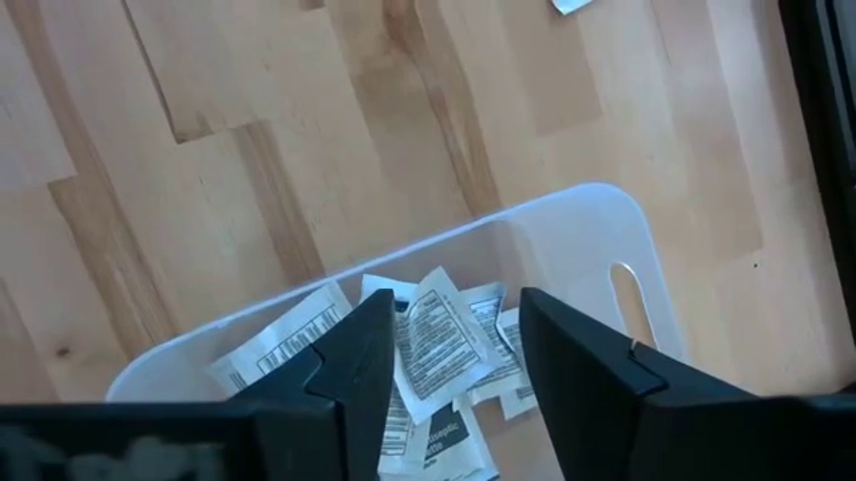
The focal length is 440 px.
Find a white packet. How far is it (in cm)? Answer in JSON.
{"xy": [316, 314], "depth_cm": 20.2}
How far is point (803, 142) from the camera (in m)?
0.280
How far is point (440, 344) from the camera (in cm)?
20.5
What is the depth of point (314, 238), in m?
0.218
